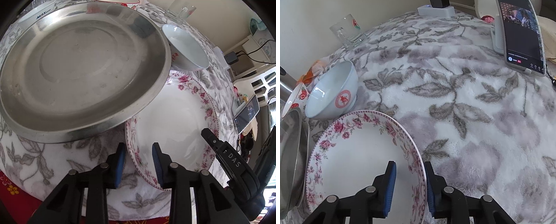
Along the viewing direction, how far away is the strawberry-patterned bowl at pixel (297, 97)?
0.210m
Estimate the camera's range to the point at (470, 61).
0.176m
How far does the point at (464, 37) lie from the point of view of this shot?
0.219m
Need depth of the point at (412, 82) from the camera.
0.183m
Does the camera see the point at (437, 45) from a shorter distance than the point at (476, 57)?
nope
